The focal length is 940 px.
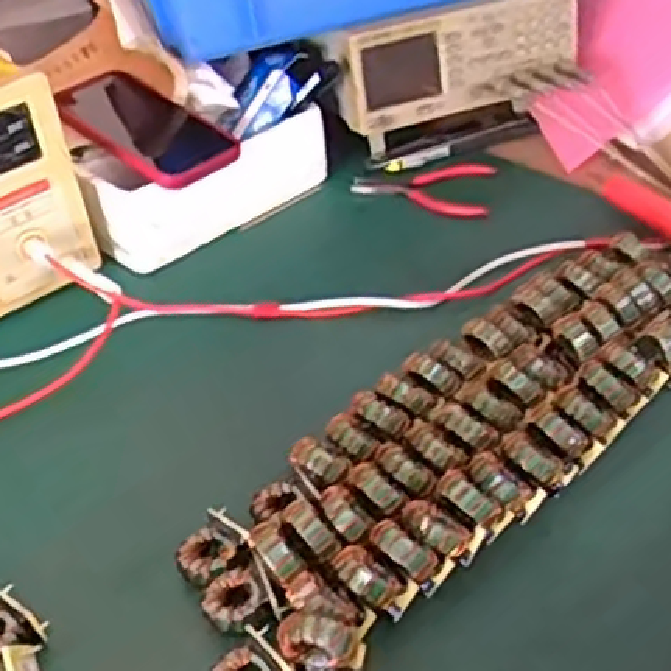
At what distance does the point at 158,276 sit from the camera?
0.76 m

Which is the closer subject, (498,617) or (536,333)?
(498,617)

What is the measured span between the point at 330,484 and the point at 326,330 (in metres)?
0.17

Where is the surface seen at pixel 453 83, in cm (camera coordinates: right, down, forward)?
(10.1, -21.4, 80.7)

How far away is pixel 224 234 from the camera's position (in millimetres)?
781

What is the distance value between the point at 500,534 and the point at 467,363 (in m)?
0.12

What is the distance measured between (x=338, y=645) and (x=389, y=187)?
0.48 m

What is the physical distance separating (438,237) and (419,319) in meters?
0.14

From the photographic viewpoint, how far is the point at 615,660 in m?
0.44

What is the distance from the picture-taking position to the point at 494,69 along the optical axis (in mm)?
811

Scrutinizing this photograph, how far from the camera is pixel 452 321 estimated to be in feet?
2.09

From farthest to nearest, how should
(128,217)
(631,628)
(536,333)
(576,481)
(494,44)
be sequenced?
(494,44)
(128,217)
(536,333)
(576,481)
(631,628)

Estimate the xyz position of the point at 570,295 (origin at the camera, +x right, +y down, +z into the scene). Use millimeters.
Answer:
(156, -26, 622)

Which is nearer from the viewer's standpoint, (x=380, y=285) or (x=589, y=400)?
(x=589, y=400)

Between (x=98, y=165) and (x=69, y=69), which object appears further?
(x=69, y=69)

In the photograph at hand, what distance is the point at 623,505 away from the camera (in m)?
0.52

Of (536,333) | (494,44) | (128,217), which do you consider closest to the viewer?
(536,333)

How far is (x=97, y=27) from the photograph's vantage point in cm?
85.1

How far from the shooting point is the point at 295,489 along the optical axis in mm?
529

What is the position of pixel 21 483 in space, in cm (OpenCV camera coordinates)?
(-19.4, 9.1, 57.4)

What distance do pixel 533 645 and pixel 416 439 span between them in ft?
0.45

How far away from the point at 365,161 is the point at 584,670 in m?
0.53

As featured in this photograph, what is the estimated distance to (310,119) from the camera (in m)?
0.81
